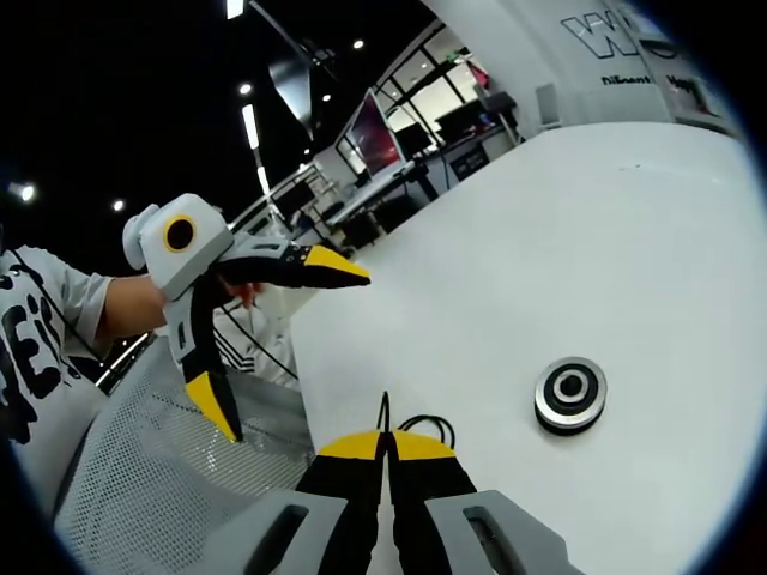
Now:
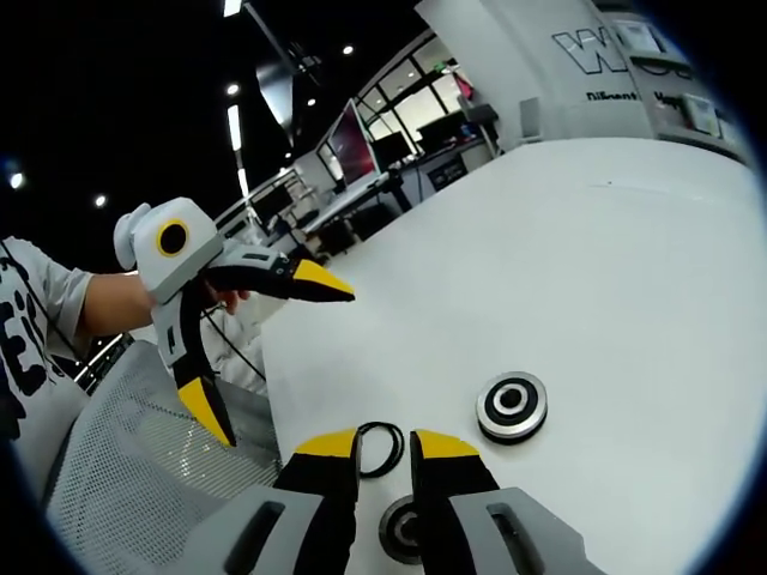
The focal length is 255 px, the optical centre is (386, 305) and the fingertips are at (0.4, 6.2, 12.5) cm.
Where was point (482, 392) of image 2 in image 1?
[540, 379]
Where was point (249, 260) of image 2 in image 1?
[260, 250]
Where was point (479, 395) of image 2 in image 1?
[538, 383]
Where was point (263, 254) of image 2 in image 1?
[273, 244]
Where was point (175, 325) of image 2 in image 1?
[185, 320]
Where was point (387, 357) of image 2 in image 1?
[427, 347]
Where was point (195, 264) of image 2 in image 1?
[205, 258]
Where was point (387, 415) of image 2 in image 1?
[434, 407]
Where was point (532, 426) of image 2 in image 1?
[593, 415]
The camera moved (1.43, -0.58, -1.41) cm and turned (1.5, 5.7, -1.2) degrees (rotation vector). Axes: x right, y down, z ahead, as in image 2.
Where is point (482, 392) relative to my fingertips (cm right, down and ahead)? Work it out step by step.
Same point in image 1: (540, 379)
Lens distortion: too large to triangulate
Depth by eye ≈ 13.9 cm
Right of the camera ≈ 5.8 cm
Down from the camera ≈ 5.2 cm
Offset = (right, down, depth) − fingertips = (5.8, 5.2, 13.9) − (0.4, 6.2, 12.5) = (5.4, -1.0, 1.4) cm
Between the fingers? no
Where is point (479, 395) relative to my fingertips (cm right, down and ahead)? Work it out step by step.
Same point in image 1: (538, 383)
Lens distortion: too large to triangulate
Depth by eye ≈ 13.7 cm
Right of the camera ≈ 5.6 cm
Down from the camera ≈ 5.4 cm
Offset = (right, down, depth) − fingertips = (5.6, 5.4, 13.7) − (0.4, 6.2, 12.5) = (5.2, -0.8, 1.2) cm
Between the fingers? no
